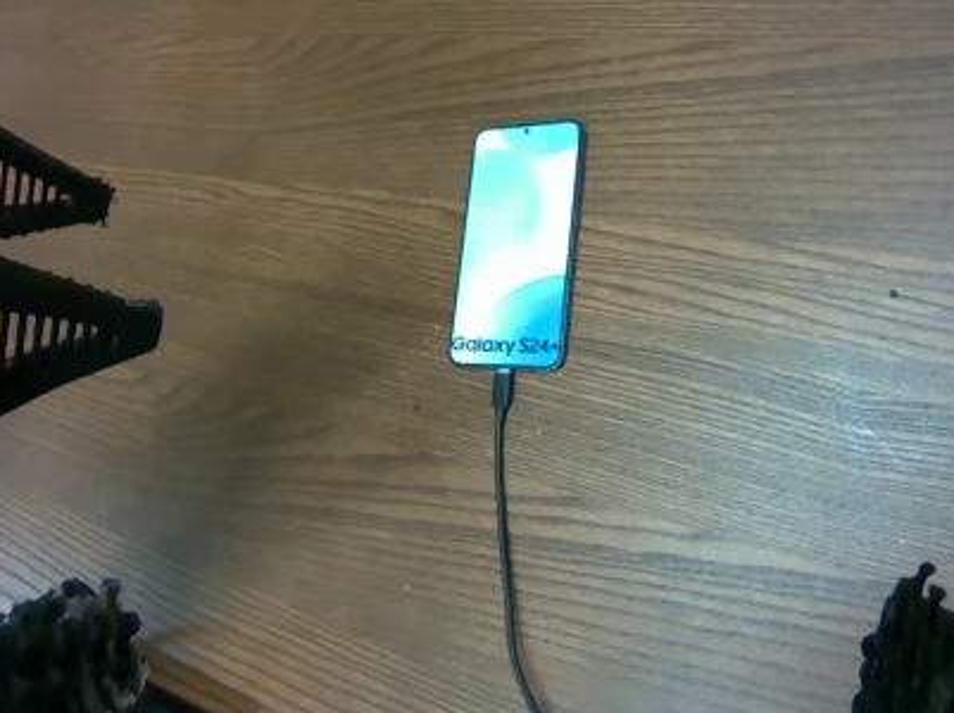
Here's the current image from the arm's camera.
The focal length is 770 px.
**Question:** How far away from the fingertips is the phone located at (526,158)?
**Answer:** 425mm

